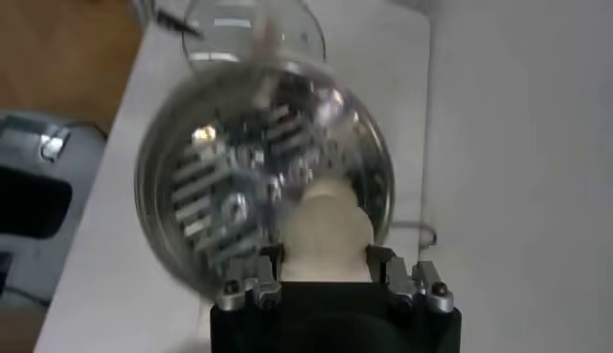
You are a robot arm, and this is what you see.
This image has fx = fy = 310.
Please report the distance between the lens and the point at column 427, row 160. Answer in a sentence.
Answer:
The point at column 427, row 160 lies at roughly 66.5 cm from the camera.
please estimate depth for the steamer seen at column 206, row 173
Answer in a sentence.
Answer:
From the lens, the steamer seen at column 206, row 173 is about 40.3 cm away.
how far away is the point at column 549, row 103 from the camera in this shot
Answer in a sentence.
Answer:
The range from the camera to the point at column 549, row 103 is 42.1 cm.
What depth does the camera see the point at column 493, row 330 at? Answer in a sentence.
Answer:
The point at column 493, row 330 has a depth from the camera of 42.0 cm.
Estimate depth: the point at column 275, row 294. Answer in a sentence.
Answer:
The point at column 275, row 294 has a depth from the camera of 14.7 cm.
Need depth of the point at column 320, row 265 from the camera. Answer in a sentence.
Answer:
The distance between the camera and the point at column 320, row 265 comes out to 22.1 cm.
